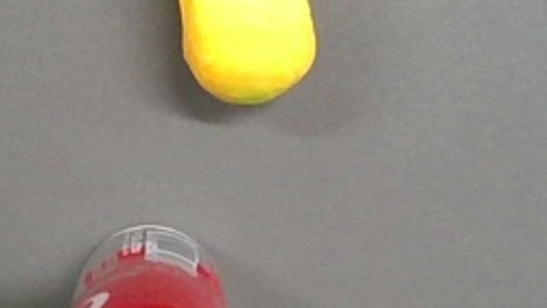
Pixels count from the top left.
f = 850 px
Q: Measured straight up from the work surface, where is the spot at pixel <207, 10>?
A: About 4.8 cm.
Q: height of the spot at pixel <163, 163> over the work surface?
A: About 0.0 cm.
